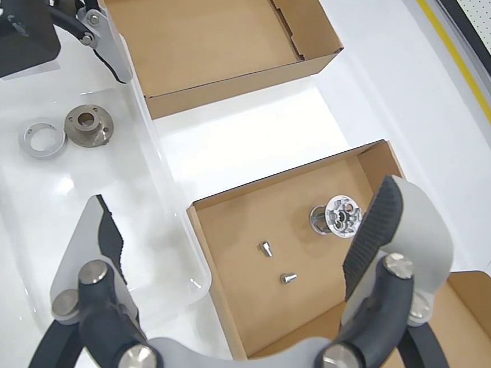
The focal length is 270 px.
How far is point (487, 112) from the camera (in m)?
1.649
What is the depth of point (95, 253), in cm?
8.8
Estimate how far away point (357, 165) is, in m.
0.461
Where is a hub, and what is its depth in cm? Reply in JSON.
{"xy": [88, 126], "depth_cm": 33.1}
